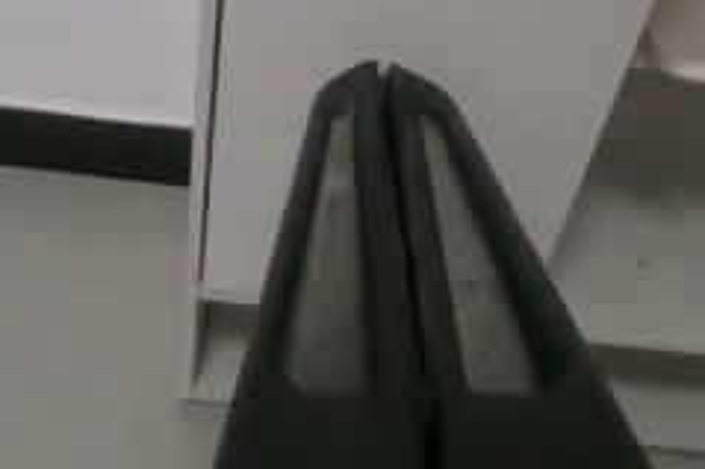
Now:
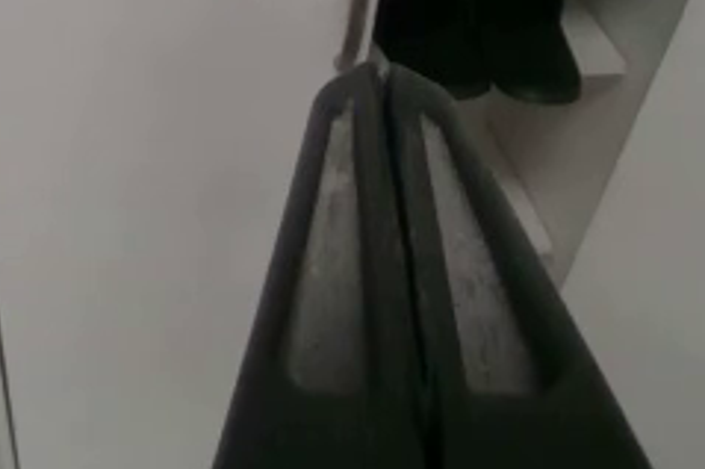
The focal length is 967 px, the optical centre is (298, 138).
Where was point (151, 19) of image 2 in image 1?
out of view
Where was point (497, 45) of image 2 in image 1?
out of view
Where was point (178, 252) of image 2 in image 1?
out of view
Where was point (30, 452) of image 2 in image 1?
[230, 217]
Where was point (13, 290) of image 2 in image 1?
out of view
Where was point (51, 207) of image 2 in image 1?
out of view
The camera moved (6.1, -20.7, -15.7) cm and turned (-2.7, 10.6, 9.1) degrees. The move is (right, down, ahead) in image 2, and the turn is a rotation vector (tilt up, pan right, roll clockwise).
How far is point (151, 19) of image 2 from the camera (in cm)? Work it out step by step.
Same point in image 1: out of view, so can't triangulate
Depth by eye ≈ 50.9 cm
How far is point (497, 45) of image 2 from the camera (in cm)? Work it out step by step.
Same point in image 1: out of view, so can't triangulate
Depth by eye ≈ 68.2 cm
